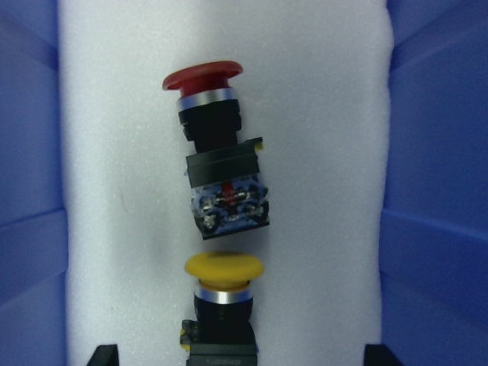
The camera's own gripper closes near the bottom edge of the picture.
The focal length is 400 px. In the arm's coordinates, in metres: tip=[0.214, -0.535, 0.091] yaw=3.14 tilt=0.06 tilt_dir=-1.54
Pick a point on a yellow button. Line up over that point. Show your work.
Yellow button: pixel (220, 269)
Spot straight below the gripper: (240, 324)
Offset right in the picture: about -0.009 m
Offset up in the picture: about 0.028 m
Picture right, in the arm's axes = (cos(yaw), sin(yaw)) = (cos(3.14), sin(3.14)) = (-1.000, 0.002)
Picture up, in the arm's axes = (-sin(yaw), cos(yaw)) = (-0.002, -1.000)
Move = offset right * picture right + offset up * picture up = -0.009 * (-1.000, 0.002) + 0.028 * (-0.002, -1.000) = (0.009, -0.028) m
Goal = tip + move = (0.214, -0.535) + (0.009, -0.028) = (0.223, -0.563) m
Distance to move = sqrt(0.009^2 + (-0.028)^2) = 0.029 m
Already lined up (within 0.02 m)? 0.029 >= 0.02, so no
